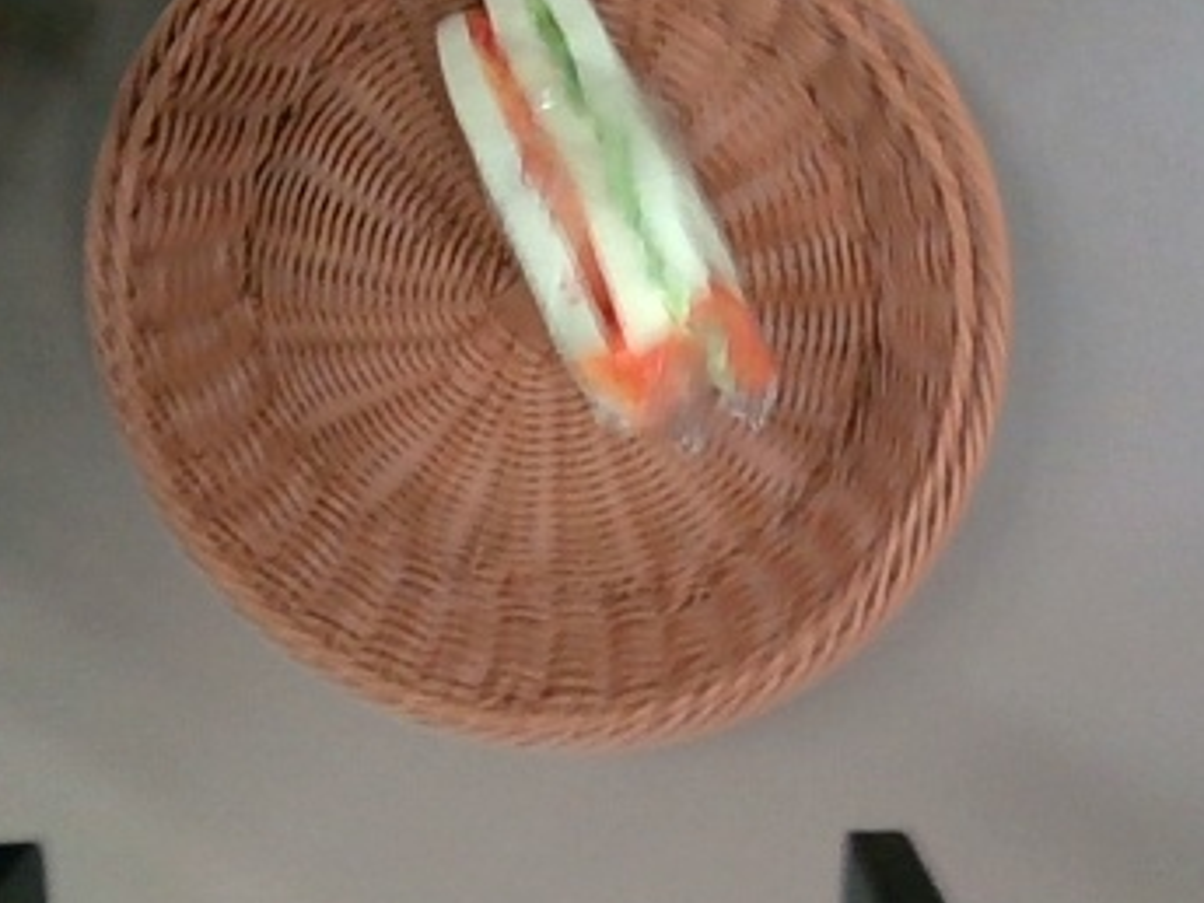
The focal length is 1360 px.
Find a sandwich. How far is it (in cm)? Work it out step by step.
Position in the image: (600, 211)
Edges: (512, 241), (685, 165)
Size in pixels = √((685 - 512)² + (241 - 165)²) = 189 px
Physical size ≈ 5.1 cm
Depth = focal length · physical size / size in pixels = 1360 · 5.1 / 189 = 36.7 cm
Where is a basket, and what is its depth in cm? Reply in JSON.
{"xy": [313, 418], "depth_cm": 49.3}
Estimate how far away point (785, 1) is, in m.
0.40
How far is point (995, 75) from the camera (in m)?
0.43
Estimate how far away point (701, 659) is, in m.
0.46
